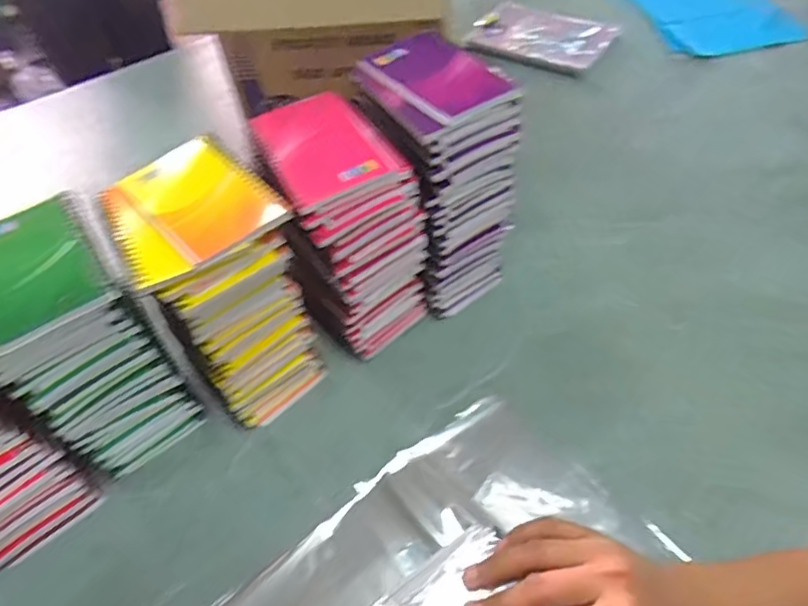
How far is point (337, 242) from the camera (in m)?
0.472
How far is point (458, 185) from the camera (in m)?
0.501
